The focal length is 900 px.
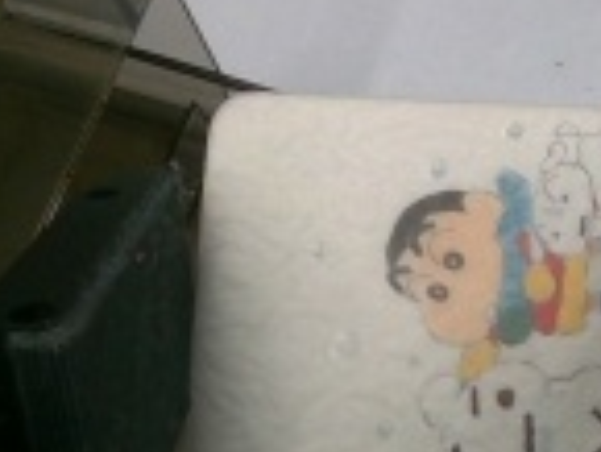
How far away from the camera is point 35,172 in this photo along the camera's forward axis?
0.396ft

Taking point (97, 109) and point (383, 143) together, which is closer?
point (383, 143)

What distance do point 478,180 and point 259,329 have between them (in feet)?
0.089

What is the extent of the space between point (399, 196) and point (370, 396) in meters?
0.021

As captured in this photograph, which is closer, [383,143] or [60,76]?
[383,143]

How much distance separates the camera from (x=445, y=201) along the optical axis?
0.092 metres

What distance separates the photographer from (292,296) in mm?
90

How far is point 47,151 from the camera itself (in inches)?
4.81

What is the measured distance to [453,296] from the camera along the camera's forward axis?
0.088 meters

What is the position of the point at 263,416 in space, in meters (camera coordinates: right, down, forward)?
(-0.003, 0.018, 0.086)

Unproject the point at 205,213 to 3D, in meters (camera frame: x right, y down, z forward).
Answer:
(-0.010, -0.001, 0.095)

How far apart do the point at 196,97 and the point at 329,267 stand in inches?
3.20

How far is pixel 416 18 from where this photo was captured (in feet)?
0.564

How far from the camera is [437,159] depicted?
9.4 cm

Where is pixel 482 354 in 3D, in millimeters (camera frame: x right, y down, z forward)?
(18, 13, 86)

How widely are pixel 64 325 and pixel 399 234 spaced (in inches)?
1.43

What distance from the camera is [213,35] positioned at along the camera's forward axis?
0.179 m

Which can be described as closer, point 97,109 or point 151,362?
point 151,362

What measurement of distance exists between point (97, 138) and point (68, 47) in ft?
0.170

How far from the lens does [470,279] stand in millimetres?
89

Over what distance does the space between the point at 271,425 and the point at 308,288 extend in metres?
0.014
